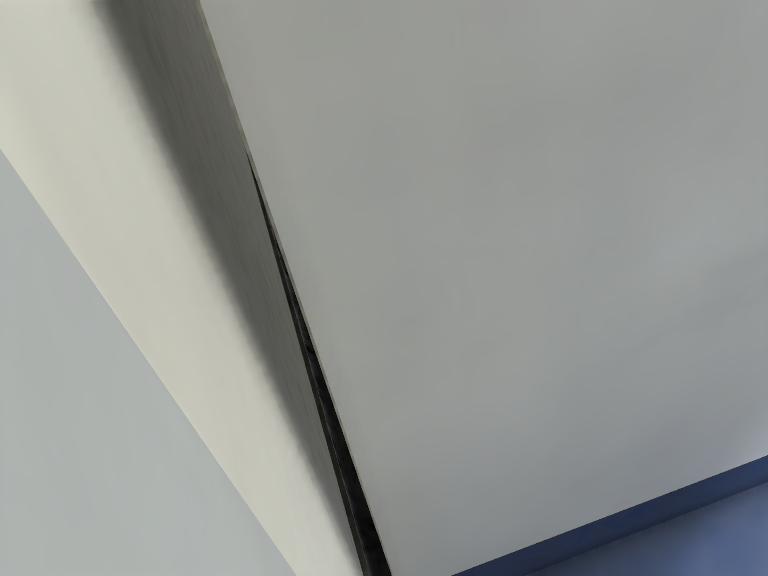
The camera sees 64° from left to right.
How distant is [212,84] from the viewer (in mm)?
760

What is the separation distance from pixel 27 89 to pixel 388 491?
41.3cm

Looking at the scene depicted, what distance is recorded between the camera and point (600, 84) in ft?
0.860

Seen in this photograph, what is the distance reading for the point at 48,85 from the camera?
0.396ft

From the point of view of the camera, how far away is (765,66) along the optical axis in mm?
284

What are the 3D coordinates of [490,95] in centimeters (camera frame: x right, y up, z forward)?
(4.3, 7.9, 24.9)

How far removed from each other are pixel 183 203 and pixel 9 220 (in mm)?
191

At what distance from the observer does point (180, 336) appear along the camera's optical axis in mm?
165

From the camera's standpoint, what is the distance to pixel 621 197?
1.038 feet

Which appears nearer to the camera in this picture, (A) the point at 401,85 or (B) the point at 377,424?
(A) the point at 401,85

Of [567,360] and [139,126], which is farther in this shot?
[567,360]

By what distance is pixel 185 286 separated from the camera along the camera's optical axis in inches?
7.62

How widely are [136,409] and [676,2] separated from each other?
260 mm

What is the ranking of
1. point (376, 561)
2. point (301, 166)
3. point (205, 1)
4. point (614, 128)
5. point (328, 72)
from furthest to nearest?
1. point (376, 561)
2. point (614, 128)
3. point (301, 166)
4. point (328, 72)
5. point (205, 1)

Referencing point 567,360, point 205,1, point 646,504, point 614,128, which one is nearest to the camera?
point 205,1

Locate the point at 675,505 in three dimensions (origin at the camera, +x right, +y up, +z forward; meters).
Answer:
(0.346, -0.258, 0.723)

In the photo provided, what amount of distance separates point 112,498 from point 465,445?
41.5 cm

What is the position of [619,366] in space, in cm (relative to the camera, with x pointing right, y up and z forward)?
(17.1, -5.7, 44.3)

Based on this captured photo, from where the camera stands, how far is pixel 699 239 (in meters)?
0.363

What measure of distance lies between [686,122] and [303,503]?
10.72 inches

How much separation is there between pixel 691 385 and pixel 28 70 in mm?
519

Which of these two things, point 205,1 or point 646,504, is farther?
point 646,504

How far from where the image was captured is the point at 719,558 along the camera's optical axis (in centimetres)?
72.3
